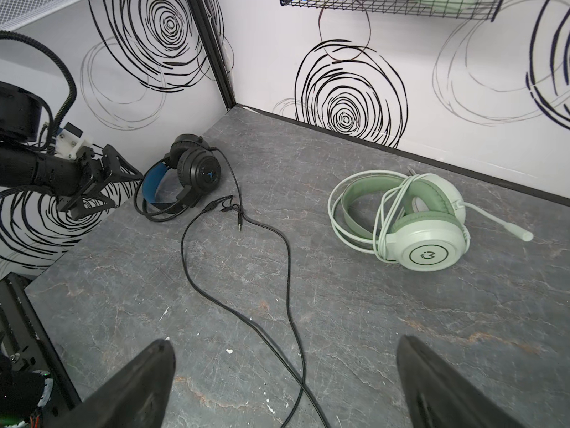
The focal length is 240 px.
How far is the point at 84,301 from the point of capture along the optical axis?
477 millimetres

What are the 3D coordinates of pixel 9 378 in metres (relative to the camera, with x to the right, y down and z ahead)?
(-0.380, 0.212, 0.327)

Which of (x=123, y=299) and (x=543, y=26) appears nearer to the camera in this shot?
(x=543, y=26)

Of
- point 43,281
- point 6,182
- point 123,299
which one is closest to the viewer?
point 6,182

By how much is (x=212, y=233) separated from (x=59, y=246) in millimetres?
421

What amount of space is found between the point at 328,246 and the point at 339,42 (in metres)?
0.422

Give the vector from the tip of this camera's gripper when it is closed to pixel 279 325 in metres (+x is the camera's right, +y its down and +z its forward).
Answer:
(-0.007, 0.120, 0.298)

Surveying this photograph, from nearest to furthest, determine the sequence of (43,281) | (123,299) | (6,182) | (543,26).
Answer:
1. (6,182)
2. (543,26)
3. (123,299)
4. (43,281)

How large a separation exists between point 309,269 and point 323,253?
4.1 cm

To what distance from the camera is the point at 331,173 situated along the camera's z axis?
0.563m

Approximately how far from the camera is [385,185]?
1.551ft

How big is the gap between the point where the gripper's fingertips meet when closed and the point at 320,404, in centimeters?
30.6

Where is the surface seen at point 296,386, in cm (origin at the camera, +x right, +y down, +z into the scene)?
(1.7, 23.1, 34.2)

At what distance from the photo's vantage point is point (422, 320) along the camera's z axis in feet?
1.190

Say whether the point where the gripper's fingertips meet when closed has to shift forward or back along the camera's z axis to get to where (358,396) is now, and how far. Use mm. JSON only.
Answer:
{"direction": "forward", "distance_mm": 230}

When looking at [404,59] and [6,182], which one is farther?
[404,59]

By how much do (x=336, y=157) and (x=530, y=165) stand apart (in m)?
0.371

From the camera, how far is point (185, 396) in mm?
357

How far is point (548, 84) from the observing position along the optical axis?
37.6 centimetres

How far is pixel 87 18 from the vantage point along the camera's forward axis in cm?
49.9

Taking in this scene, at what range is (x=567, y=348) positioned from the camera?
0.318 metres

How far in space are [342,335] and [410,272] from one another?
0.504 ft

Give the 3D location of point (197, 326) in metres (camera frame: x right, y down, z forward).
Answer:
(-0.151, 0.181, 0.413)

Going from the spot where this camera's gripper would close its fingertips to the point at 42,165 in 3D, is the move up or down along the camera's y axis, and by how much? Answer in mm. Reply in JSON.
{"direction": "up", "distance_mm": 117}

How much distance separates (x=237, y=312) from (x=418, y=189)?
364mm

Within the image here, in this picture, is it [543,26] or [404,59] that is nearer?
[543,26]

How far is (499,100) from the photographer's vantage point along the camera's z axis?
16.74 inches
